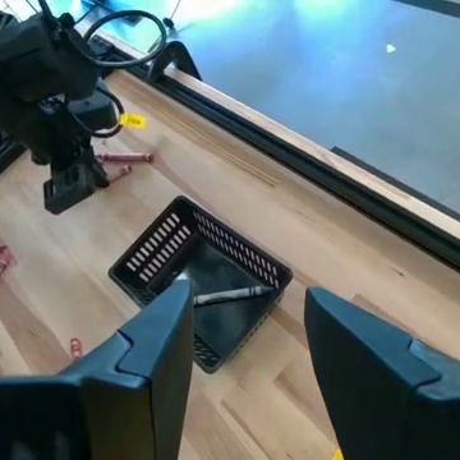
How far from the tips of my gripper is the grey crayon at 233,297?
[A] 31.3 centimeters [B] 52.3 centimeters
A

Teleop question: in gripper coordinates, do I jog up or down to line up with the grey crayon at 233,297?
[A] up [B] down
B

